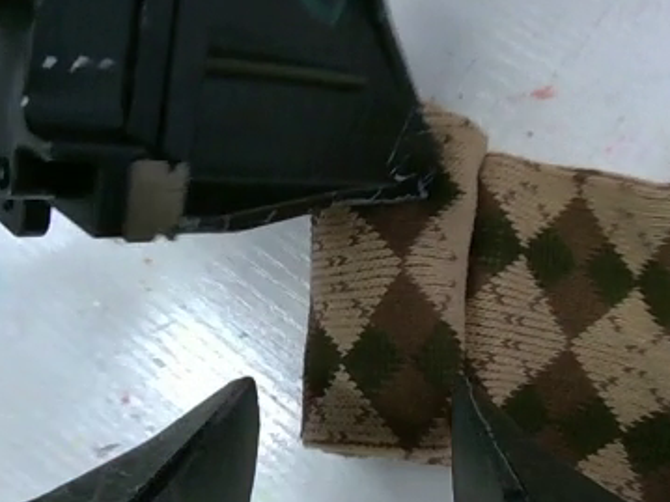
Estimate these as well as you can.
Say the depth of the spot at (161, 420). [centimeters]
19.3 cm
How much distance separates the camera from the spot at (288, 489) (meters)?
0.184 m
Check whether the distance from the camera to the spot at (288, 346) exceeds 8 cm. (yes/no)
Yes
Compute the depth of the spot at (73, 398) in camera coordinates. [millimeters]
199 mm
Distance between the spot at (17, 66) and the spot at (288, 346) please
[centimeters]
12.1 cm
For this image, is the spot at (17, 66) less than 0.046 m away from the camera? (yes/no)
No
